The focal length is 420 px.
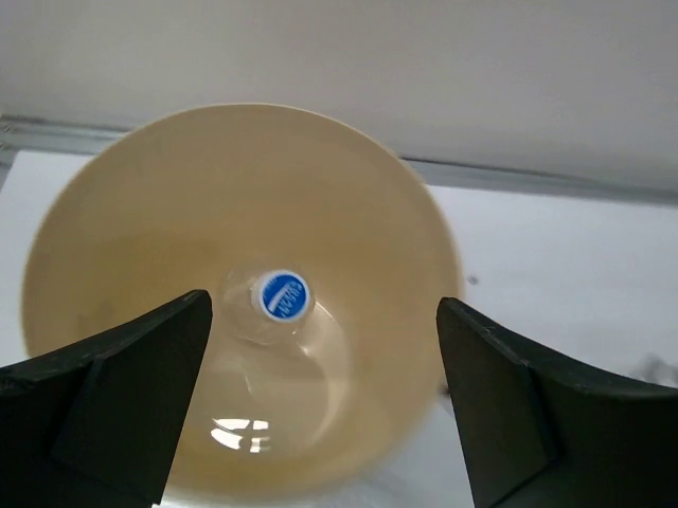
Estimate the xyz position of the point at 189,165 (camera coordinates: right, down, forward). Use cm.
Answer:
(-10.2, -6.3, 28.2)

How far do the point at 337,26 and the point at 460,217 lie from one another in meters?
0.288

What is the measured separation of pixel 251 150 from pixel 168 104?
294 millimetres

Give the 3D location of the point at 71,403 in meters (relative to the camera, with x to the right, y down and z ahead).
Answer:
(-0.048, 0.026, 0.074)

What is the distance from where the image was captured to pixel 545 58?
460 mm

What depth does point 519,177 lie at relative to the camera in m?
0.627

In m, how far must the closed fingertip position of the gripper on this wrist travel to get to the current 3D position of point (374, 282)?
0.203

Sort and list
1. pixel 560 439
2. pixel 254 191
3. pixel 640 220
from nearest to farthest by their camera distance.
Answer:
pixel 560 439
pixel 254 191
pixel 640 220

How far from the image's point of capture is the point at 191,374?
0.133m

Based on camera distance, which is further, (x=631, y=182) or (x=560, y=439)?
(x=631, y=182)

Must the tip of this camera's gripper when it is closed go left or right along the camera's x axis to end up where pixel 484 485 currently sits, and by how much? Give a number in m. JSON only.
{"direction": "right", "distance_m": 0.042}

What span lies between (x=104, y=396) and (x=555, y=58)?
537mm

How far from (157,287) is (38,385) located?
9.68 inches

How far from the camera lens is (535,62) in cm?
46.4

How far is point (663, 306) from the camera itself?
55.7 centimetres

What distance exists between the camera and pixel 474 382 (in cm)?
11.1

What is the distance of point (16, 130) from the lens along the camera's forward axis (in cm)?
52.2

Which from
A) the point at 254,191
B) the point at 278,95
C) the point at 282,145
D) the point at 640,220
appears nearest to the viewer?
the point at 282,145

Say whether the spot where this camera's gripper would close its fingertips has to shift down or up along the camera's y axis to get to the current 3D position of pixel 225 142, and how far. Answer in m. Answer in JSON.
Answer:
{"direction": "up", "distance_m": 0.096}

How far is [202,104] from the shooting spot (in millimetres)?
522

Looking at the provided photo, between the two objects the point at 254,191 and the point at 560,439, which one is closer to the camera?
the point at 560,439

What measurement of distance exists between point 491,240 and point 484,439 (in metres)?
0.495

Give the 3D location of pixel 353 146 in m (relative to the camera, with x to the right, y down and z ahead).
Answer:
(0.010, -0.079, 0.295)

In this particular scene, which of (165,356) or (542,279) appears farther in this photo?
(542,279)

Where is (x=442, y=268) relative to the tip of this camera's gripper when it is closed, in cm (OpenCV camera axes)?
(7.5, -1.0, 12.7)

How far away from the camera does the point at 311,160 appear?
1.029ft

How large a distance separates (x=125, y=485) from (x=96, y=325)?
0.173 metres
